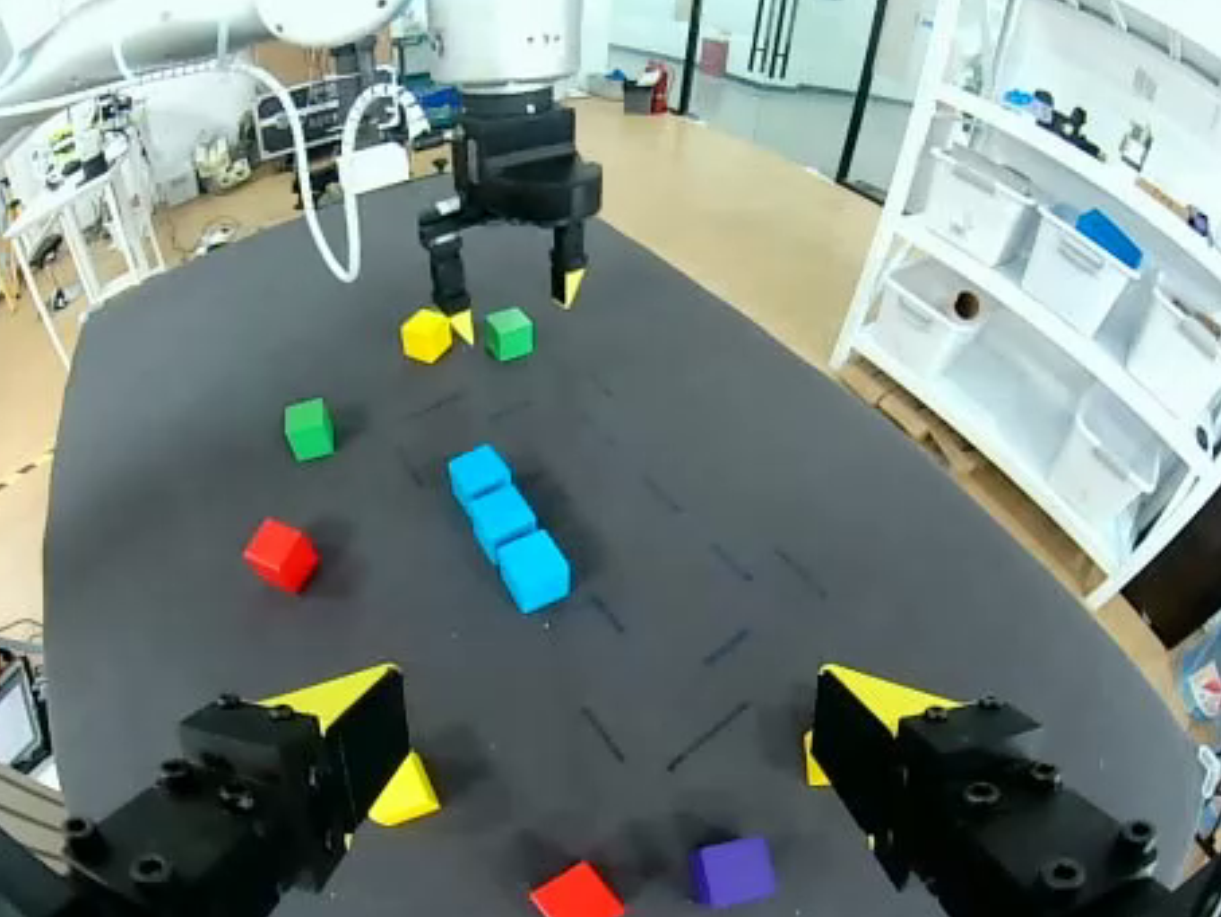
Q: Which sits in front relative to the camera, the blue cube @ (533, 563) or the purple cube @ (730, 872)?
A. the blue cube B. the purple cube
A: B.
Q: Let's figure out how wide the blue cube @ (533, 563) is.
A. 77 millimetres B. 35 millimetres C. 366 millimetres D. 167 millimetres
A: B.
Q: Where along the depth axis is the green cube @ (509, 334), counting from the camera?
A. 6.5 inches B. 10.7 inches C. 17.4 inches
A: C.
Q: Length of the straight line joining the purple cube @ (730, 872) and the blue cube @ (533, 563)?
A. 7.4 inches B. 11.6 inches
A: A.
